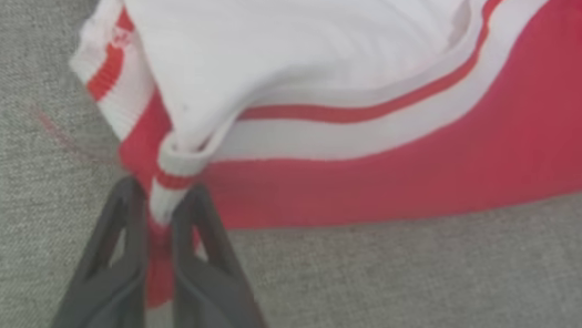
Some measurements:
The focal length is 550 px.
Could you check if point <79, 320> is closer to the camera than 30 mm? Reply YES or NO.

NO

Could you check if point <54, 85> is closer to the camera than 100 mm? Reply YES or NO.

NO

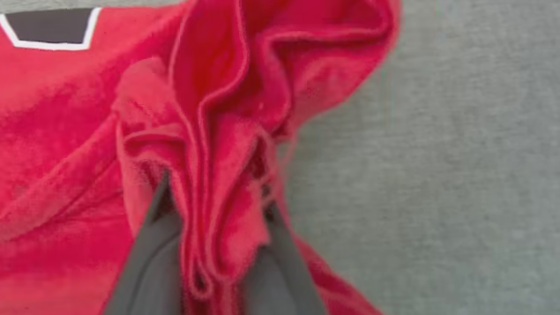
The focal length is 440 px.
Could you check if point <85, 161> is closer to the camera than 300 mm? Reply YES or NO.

YES

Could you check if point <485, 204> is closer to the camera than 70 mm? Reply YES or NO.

NO

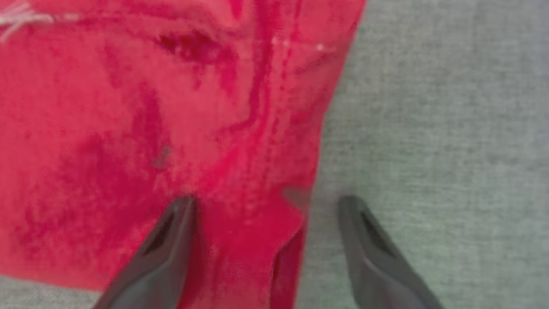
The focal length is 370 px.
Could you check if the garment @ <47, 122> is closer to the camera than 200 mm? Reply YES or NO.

YES

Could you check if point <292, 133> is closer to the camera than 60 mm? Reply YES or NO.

NO

